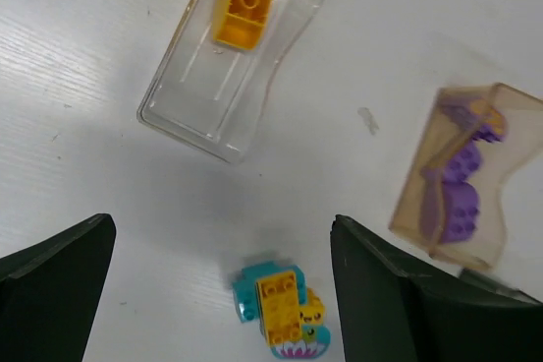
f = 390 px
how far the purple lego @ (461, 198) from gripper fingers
12.4 in

